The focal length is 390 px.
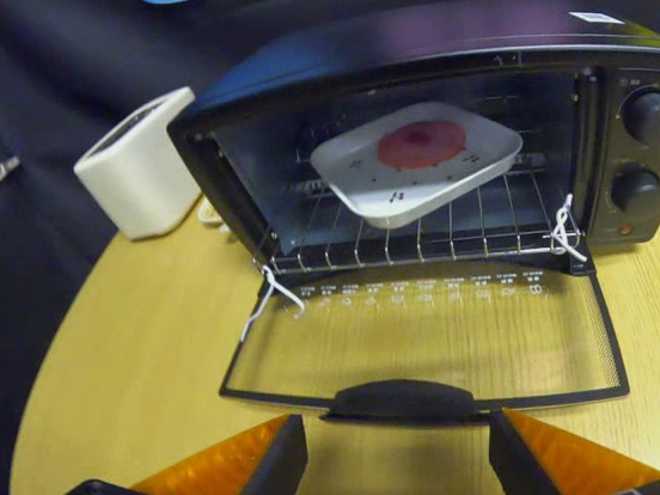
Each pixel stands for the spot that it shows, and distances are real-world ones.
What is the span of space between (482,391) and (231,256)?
11.79 inches

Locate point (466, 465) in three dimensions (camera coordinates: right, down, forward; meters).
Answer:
(0.075, 0.147, 0.185)

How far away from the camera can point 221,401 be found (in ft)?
0.92

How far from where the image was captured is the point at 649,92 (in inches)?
5.70

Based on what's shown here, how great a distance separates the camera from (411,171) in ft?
0.94

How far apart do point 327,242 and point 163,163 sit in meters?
0.30

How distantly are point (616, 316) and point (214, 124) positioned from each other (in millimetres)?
308

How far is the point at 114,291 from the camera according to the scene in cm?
46.3

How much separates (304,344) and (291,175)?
0.578ft

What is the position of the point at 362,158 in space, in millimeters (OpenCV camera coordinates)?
(26, -87, 324)

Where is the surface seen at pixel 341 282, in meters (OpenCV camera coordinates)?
(0.009, 0.034, 0.331)

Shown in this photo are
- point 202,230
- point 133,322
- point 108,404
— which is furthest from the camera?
point 202,230

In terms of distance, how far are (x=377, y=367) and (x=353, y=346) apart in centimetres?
2.9

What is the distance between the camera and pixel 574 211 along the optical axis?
0.748 feet

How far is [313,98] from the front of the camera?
20.3 centimetres

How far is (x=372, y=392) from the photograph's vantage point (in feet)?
0.73

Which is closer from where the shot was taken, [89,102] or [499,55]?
[499,55]

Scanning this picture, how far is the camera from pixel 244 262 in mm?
401

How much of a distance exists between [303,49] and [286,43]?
0.219ft

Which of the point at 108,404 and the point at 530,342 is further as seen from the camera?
the point at 108,404

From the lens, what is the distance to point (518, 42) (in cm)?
16.0

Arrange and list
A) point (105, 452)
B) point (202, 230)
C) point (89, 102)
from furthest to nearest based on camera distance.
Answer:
point (89, 102), point (202, 230), point (105, 452)

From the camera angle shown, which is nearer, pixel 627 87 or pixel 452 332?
pixel 627 87
